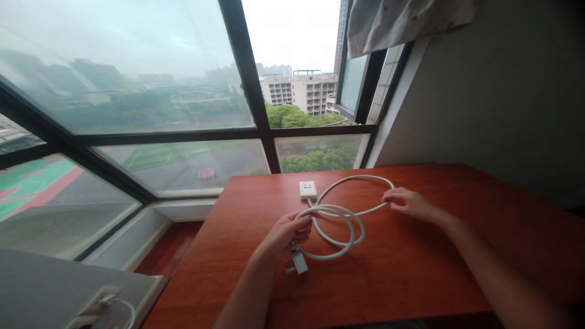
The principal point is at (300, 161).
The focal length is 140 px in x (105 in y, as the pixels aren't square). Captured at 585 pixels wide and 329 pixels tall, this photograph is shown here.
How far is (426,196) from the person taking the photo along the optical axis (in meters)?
0.457

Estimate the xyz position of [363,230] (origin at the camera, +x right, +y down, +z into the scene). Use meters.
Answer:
(0.135, 0.194, 0.308)

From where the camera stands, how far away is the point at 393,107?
1.855ft

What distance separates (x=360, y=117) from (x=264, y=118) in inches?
17.49

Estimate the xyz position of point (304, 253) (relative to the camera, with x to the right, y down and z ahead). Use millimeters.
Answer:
(10, 255, 305)

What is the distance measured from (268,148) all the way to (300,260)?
58.1 cm

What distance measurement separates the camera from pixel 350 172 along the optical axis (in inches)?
25.43

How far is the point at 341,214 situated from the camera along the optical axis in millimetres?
313

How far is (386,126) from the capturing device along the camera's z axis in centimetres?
62.2

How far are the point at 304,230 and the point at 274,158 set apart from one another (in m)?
0.548

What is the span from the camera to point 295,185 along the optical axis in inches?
22.19

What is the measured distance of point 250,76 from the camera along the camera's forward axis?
0.495m

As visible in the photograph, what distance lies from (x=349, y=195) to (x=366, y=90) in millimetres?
564

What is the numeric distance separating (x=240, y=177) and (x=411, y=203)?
0.561 metres

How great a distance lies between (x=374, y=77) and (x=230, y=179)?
2.548ft

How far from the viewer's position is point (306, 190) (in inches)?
18.81

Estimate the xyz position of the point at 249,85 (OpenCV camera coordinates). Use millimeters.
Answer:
(-180, -359, 514)

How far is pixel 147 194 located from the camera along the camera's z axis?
0.979 m
